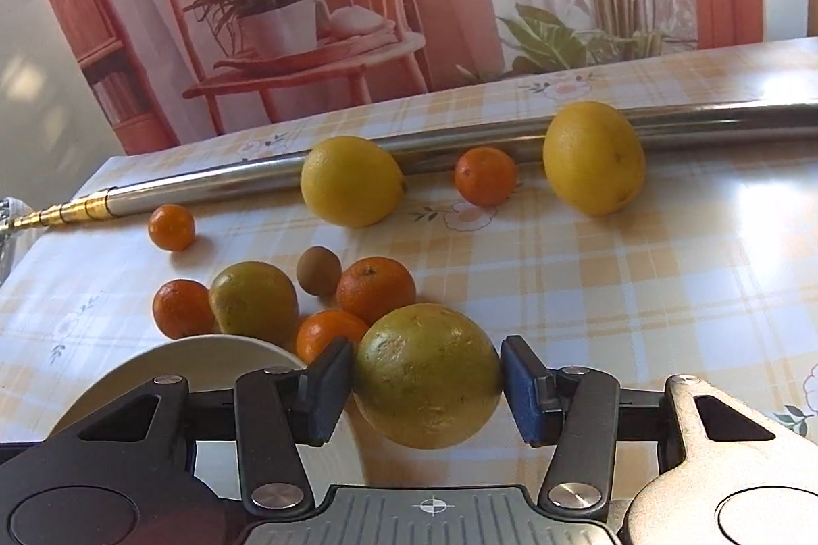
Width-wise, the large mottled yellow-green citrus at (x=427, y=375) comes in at 1.5 inches.
